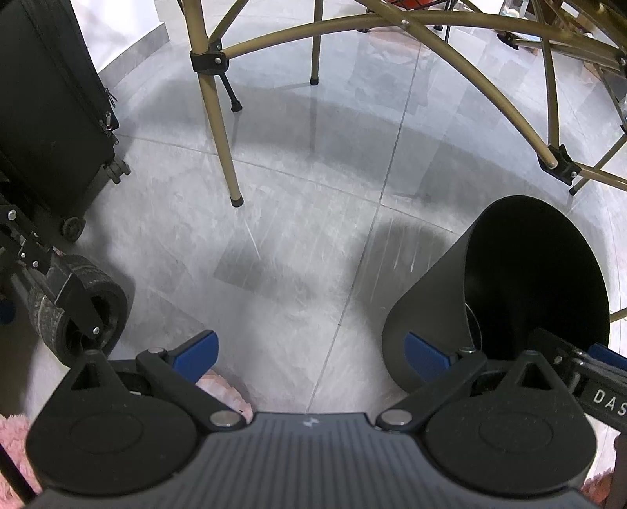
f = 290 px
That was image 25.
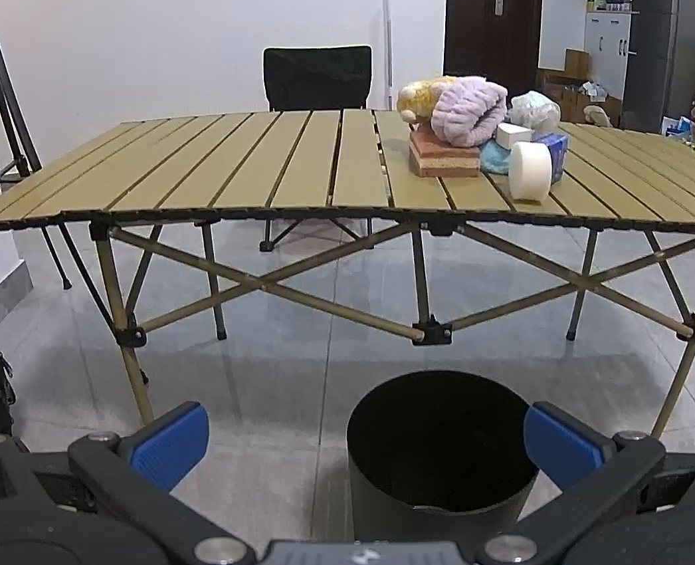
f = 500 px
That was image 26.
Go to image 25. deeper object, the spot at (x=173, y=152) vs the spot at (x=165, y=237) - The spot at (x=173, y=152)
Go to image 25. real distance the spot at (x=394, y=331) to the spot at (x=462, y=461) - 35cm
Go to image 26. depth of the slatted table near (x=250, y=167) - 59cm
